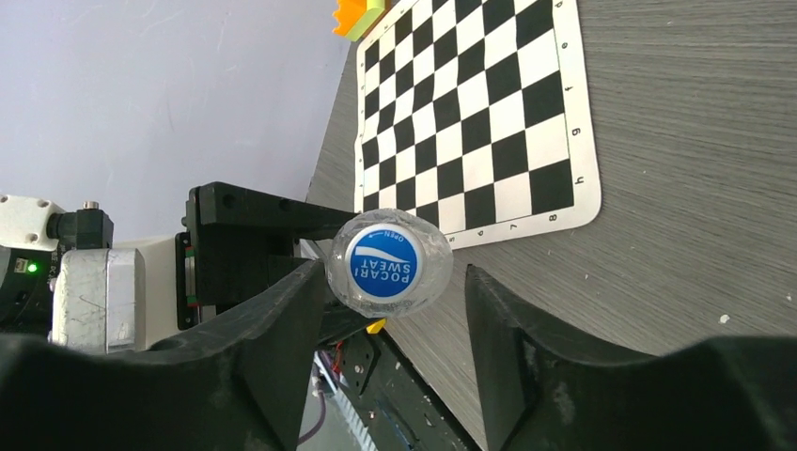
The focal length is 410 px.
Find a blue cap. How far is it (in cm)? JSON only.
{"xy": [382, 253], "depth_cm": 15.7}
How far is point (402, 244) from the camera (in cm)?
15.7
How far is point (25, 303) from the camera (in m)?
0.192
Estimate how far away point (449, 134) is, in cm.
41.6
